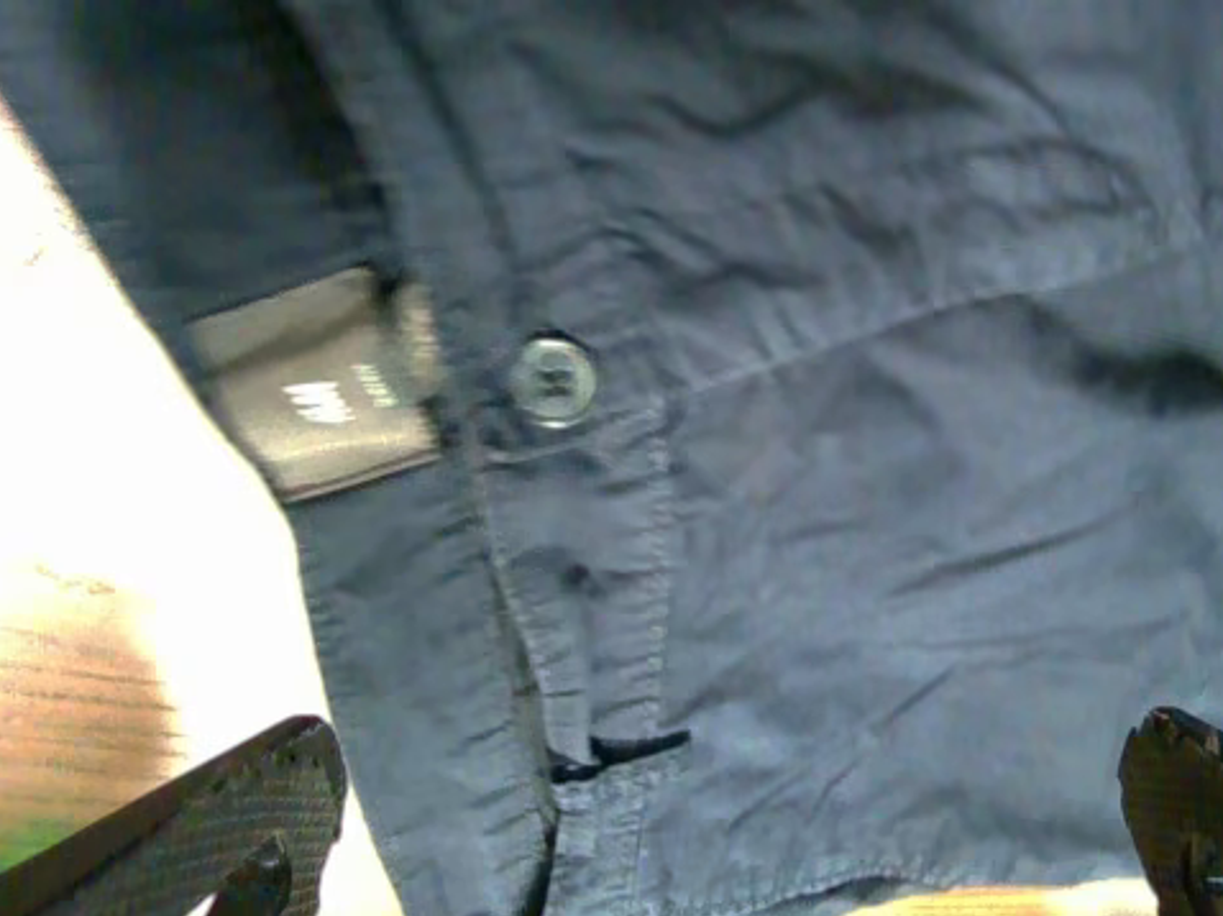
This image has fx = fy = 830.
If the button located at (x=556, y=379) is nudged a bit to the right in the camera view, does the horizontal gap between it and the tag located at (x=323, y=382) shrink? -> no
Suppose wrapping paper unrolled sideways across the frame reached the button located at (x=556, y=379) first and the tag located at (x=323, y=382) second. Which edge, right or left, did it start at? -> right
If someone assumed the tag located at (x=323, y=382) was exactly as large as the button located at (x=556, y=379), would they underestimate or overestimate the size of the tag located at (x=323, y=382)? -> underestimate
